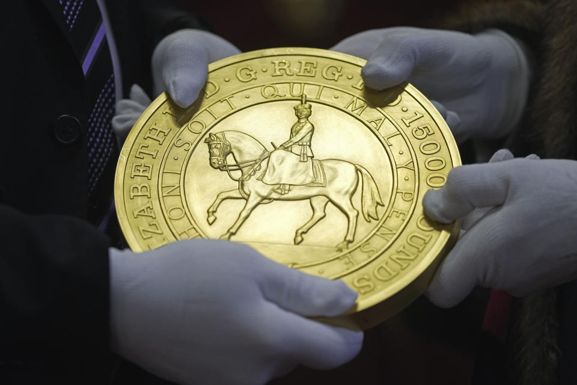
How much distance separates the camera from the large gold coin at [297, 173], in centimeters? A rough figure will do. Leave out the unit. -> 47
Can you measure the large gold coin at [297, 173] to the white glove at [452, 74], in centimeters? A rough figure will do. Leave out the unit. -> 16
